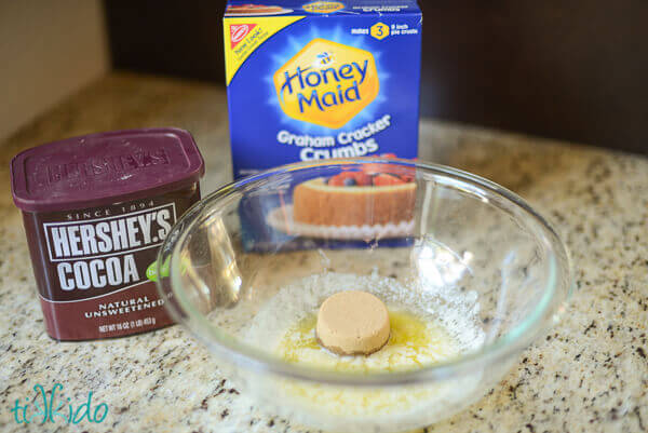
Q: Need to know how much deeper the point at (273, 194) is than the glass bowl rim seen at (364, 380). I need it in centimetres.
A: 18.3
Q: Need to know how much deeper the point at (637, 112) is than the plastic lid on cocoa container seen at (104, 168). I need it in centimetres.
A: 22.7
Q: 200 centimetres — is the maroon cocoa canister closer than that to the camera? Answer yes or no.
A: Yes.
